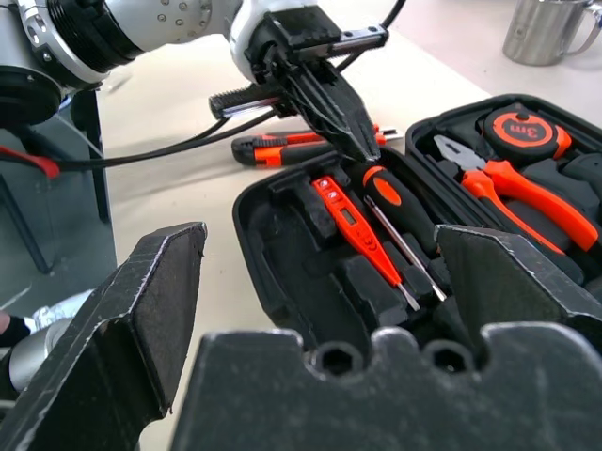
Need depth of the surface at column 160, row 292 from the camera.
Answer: 6.8 centimetres.
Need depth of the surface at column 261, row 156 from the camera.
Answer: 33.2 centimetres.
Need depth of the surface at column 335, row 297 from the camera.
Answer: 24.0 centimetres.
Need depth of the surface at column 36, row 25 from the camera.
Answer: 24.2 centimetres.
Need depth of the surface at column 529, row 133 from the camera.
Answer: 30.3 centimetres.
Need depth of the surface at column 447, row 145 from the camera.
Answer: 30.5 centimetres.
